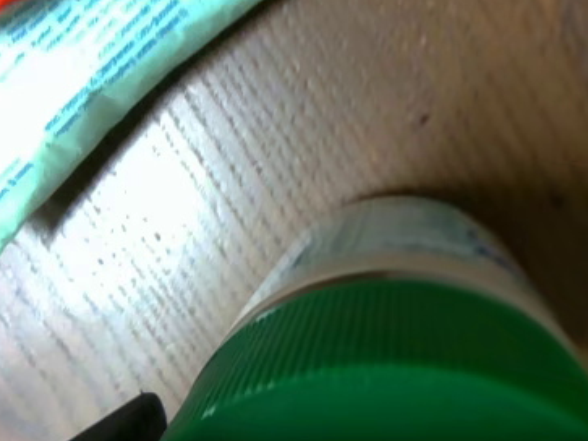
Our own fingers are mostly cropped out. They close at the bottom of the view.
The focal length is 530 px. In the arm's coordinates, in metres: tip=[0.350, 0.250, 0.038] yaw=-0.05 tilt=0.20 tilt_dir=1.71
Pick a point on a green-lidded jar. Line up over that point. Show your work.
Green-lidded jar: at (394, 414)
Going straight down, the gripper lands at: (376, 331)
Error right in the picture ≈ 0.004 m
Error up in the picture ≈ 0.024 m (measured in the arm's xy plane; from this camera angle, the point appears below the landing spot)
Picture right, in the arm's axes = (cos(yaw), sin(yaw)) = (cos(-0.05), sin(-0.05)) = (0.999, -0.050)
Picture up, in the arm's axes = (-sin(yaw), cos(yaw)) = (0.050, 0.999)
Move = error right * picture right + error up * picture up = 0.004 * (0.999, -0.050) + 0.024 * (0.050, 0.999) = (0.005, 0.024) m
Goal = tip + move = (0.350, 0.250) + (0.005, 0.024) = (0.355, 0.274) m
Distance to move = sqrt(0.005^2 + 0.024^2) = 0.025 m
Lined up already (within 0.02 m)? 0.025 >= 0.02, so no
